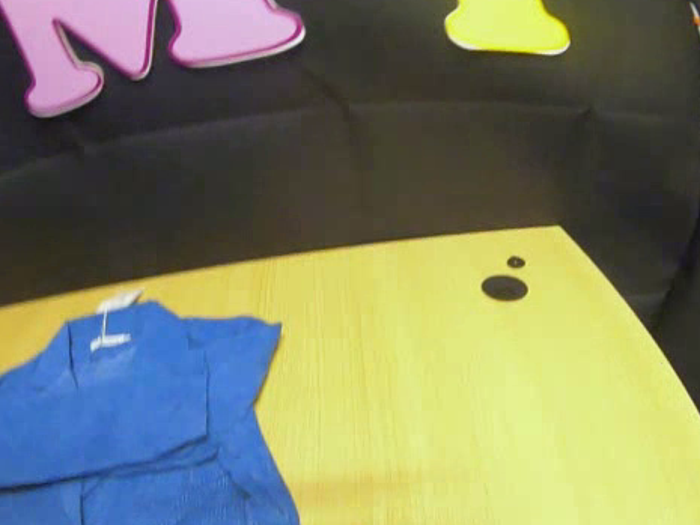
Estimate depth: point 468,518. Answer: The depth is 0.292 m.
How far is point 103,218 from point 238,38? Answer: approx 0.357 m
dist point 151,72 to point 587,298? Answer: roughly 0.596 m
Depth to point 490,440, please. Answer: I'd estimate 0.360 m.
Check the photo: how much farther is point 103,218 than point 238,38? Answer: Approximately 0.135 m.
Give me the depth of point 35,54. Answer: The camera is 0.478 m from point 35,54.
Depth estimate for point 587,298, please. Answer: About 0.532 m.
